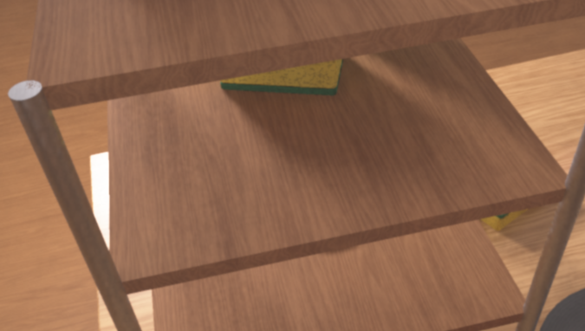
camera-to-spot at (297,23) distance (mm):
299
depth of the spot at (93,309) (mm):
1457
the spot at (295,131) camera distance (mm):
459
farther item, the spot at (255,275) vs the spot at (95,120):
spot at (95,120)
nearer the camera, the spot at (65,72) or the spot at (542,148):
spot at (65,72)
